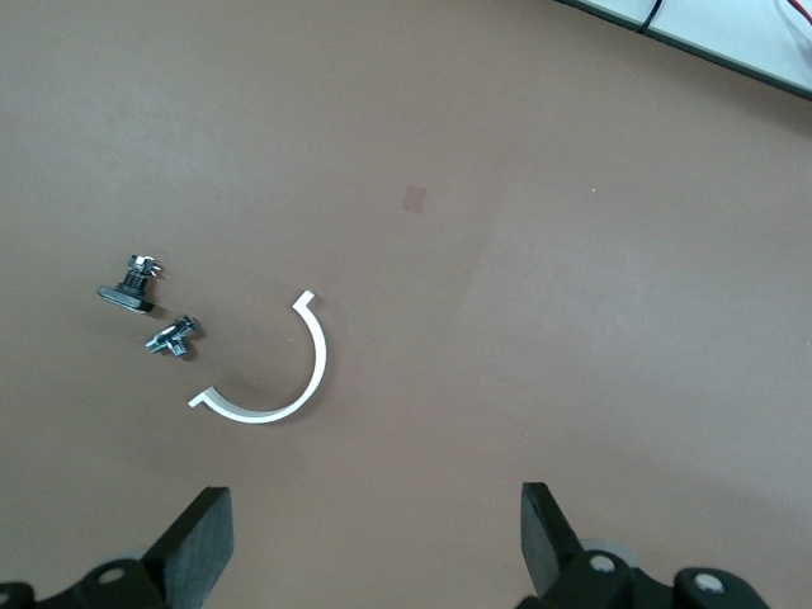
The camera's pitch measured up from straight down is 2 degrees.
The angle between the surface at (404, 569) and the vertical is 90 degrees.
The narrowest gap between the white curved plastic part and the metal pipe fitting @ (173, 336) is 4.8 cm.
